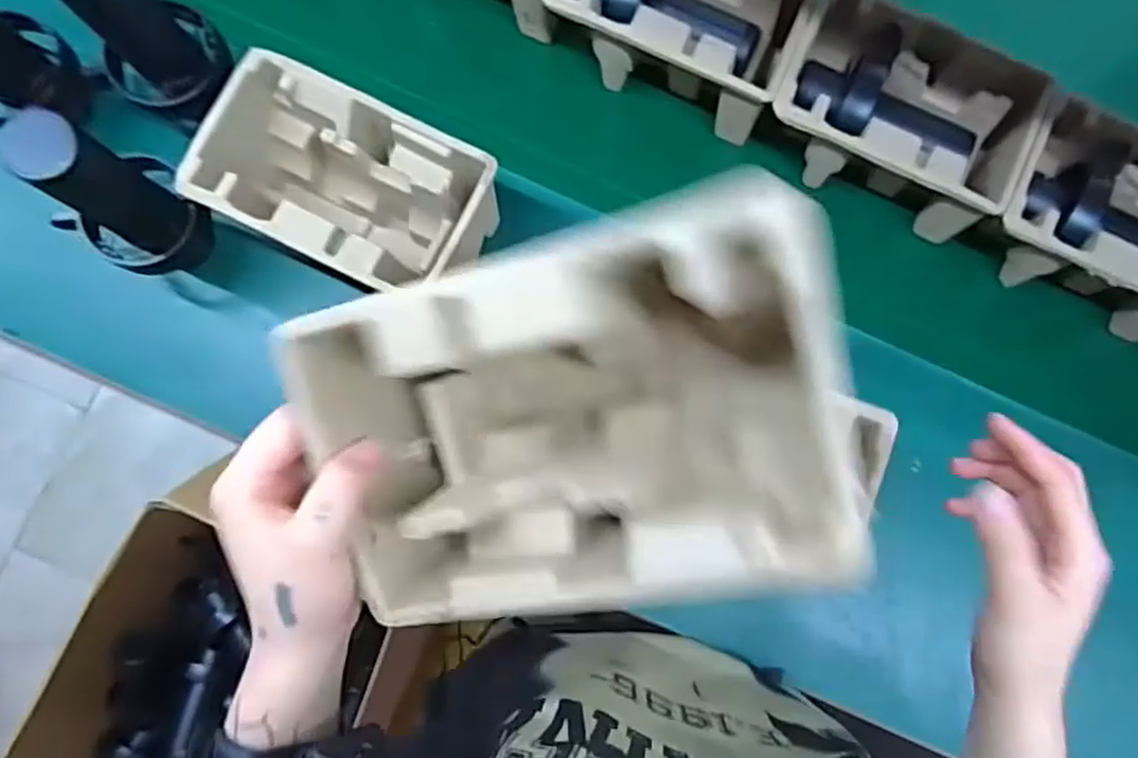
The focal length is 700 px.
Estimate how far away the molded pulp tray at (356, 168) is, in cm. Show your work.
Endpoints: (207, 113), (482, 250)
Actual size ≈ 27.2 cm
Size in pixels = √((482 - 207)² + (250 - 113)²) = 307 px
Depth = focal length × actual size / size in pixels = 700 × 27.2 / 307 = 62.0 cm
